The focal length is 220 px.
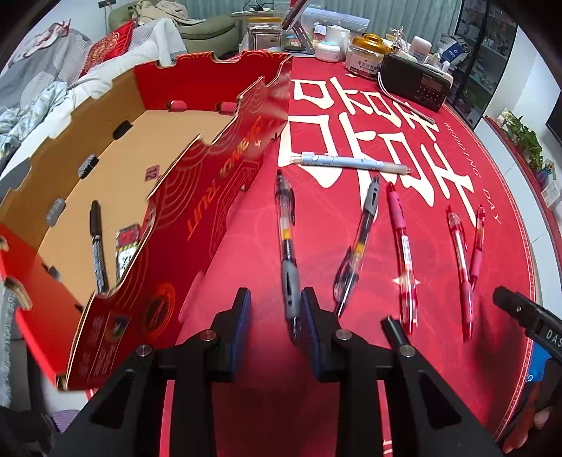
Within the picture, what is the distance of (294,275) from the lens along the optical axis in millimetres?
140

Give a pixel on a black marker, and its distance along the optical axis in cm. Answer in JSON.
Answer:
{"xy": [97, 246], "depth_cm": 14.5}

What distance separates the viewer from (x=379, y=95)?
305 millimetres

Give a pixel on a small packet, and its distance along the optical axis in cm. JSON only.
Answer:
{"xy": [124, 251], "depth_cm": 13.8}

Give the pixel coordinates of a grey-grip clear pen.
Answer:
(286,243)

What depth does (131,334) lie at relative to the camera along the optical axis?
0.247ft

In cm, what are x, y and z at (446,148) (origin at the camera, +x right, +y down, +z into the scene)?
(28.2, -15.0, 24.7)

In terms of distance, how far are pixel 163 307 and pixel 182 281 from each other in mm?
20

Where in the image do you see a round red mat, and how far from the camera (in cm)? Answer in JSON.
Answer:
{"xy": [287, 398], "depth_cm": 11.1}

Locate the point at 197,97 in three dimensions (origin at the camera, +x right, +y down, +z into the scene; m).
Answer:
(-0.104, -0.189, 0.229)

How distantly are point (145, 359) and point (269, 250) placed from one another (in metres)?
0.114

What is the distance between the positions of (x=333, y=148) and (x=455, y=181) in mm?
182

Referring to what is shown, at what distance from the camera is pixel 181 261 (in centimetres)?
10.9

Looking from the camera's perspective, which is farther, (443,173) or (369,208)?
(443,173)

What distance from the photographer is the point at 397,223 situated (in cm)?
16.3

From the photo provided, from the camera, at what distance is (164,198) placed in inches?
3.08

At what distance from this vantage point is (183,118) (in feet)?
0.785

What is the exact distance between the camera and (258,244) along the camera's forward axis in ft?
0.526

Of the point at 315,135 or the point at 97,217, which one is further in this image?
the point at 315,135

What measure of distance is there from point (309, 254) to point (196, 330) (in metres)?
0.098

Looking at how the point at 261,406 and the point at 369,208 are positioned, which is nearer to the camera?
the point at 261,406

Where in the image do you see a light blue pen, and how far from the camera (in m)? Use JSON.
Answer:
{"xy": [351, 162], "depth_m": 0.195}

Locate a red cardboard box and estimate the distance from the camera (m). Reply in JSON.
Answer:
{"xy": [218, 211], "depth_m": 0.137}
